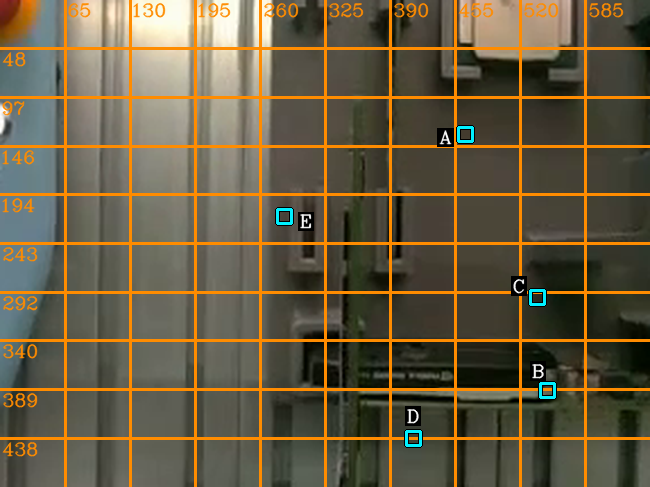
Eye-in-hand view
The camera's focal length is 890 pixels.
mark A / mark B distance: 5.0 inches
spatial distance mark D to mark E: 4.6 inches
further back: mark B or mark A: Mark A
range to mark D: 16.0 inches
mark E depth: 15.6 inches
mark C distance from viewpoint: 15.8 inches
